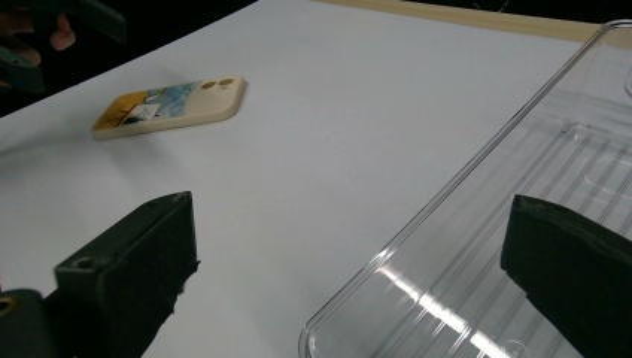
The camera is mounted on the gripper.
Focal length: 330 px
* **estimated depth of pixel (35,220):** 0.292 m
* **viewer distance to pixel (415,200):** 0.218 m
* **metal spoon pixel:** No metal spoon visible
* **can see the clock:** NO
* **tray pixel:** (476,246)
